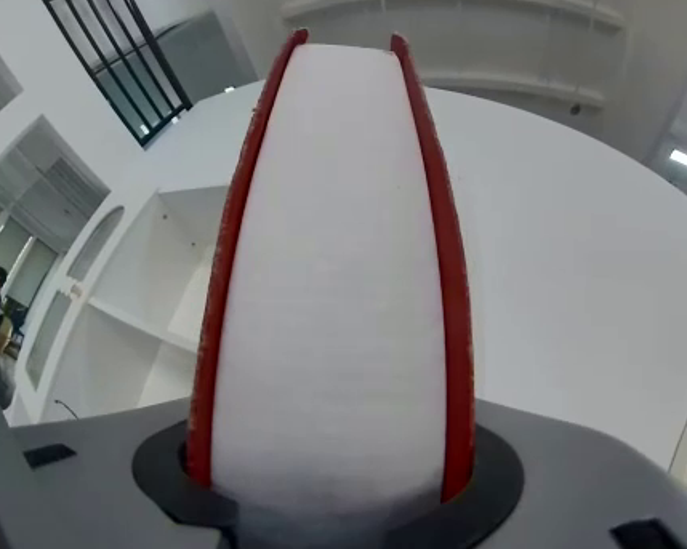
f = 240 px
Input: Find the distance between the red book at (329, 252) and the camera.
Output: Estimated at 7.0 cm.
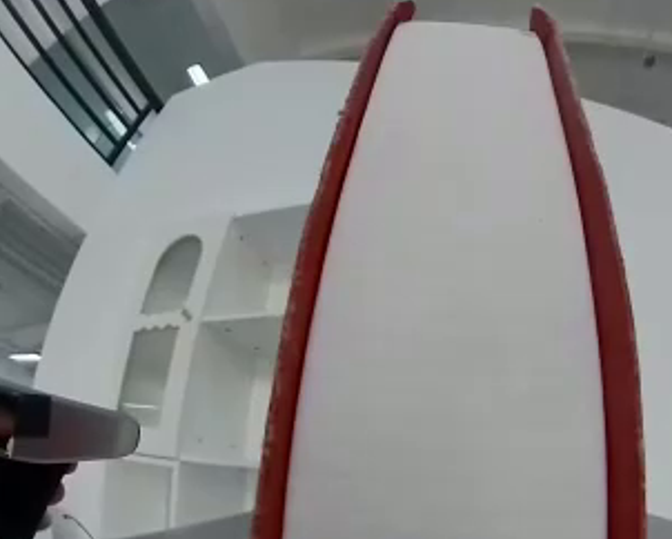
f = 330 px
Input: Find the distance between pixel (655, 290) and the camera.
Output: Estimated at 66.7 cm.
